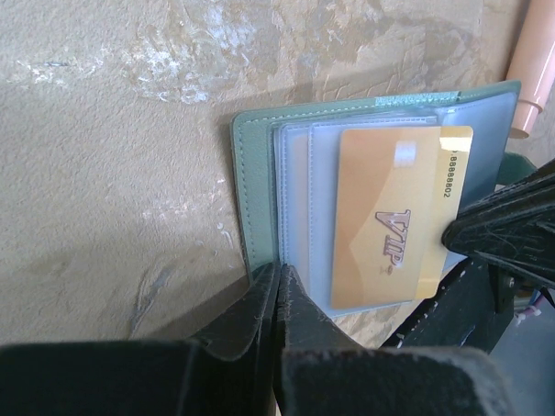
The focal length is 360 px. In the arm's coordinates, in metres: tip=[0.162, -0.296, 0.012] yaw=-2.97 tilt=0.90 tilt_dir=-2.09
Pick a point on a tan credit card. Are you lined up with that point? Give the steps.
Tan credit card: pixel (394, 210)
Going straight down, the gripper lands at: (272, 268)
Gap right in the picture ≈ 0.039 m
Gap up in the picture ≈ 0.026 m
Picture right, in the arm's axes = (cos(yaw), sin(yaw)) = (cos(-2.97), sin(-2.97)) = (-0.985, -0.171)
Picture up, in the arm's axes = (-sin(yaw), cos(yaw)) = (0.171, -0.985)
Move = gap right · picture right + gap up · picture up = 0.039 · (-0.985, -0.171) + 0.026 · (0.171, -0.985) = (-0.034, -0.032) m
Target = tip + move = (0.162, -0.296) + (-0.034, -0.032) = (0.128, -0.328) m
Length of the move = √((-0.034)² + (-0.032)²) = 0.047 m
Lined up (within 0.02 m)? 0.047 ≥ 0.02, so no
